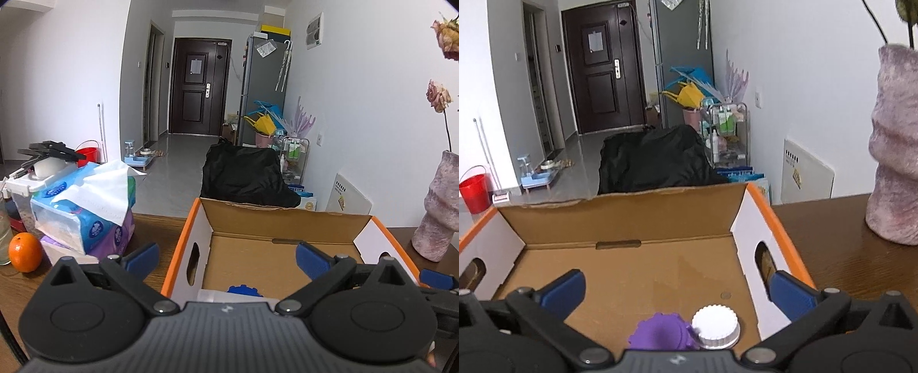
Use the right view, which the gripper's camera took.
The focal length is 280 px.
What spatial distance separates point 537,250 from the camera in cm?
34.1

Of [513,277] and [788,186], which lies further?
[788,186]

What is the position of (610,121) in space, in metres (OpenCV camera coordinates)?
(-1.266, -1.076, 4.455)

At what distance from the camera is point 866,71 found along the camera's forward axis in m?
0.66

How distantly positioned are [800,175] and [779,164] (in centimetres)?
26.9

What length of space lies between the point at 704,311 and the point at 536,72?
3.79 m

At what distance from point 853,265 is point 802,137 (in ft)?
3.17

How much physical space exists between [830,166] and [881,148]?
0.72 meters

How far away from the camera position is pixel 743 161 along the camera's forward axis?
1.93 metres

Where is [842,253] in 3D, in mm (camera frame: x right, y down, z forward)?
(186, 77, 300)

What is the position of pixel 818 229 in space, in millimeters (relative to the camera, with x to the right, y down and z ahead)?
(175, 55, 351)

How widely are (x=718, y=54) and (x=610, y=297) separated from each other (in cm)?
252.8

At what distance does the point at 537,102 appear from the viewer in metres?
3.11

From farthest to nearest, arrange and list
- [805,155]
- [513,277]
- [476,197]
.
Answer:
[476,197] → [805,155] → [513,277]

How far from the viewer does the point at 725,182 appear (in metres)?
1.15

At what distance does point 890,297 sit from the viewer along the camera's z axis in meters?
0.07

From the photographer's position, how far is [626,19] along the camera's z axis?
3.85m

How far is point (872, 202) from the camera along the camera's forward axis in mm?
337

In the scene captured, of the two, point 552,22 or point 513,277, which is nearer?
point 513,277

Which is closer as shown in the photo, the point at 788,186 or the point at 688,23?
the point at 788,186

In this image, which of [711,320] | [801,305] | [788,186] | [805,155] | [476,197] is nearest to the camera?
[801,305]

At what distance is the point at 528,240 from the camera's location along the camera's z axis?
0.34 m
